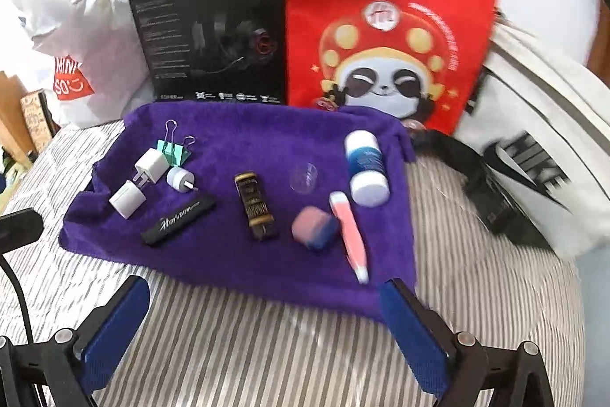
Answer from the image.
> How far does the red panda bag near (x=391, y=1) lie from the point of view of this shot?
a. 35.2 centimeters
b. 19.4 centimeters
b.
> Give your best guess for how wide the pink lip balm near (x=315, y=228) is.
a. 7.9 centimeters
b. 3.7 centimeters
b.
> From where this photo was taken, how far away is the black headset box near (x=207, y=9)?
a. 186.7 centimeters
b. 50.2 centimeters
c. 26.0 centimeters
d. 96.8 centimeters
c.
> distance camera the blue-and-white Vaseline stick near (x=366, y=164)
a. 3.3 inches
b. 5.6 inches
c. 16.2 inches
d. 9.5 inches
d.
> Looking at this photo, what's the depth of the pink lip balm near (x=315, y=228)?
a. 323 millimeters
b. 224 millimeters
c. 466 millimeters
b.
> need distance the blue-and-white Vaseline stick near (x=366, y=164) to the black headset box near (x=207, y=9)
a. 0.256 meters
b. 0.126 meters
a.
